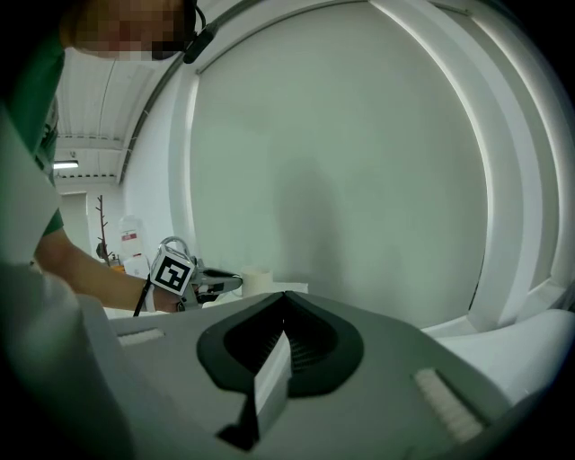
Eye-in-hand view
The estimated distance from the surface at <262, 157> to the surface at <276, 251> is 40 centimeters.
The distance from the surface at <193, 210> to the surface at <282, 223> is 64 centimeters.
The distance from the camera to the surface at <262, 157> is 53 centimeters.
The surface at <384, 194> and the surface at <236, 224> are 62 centimeters apart.
The distance between the lens and the surface at <193, 210> is 77 centimeters.
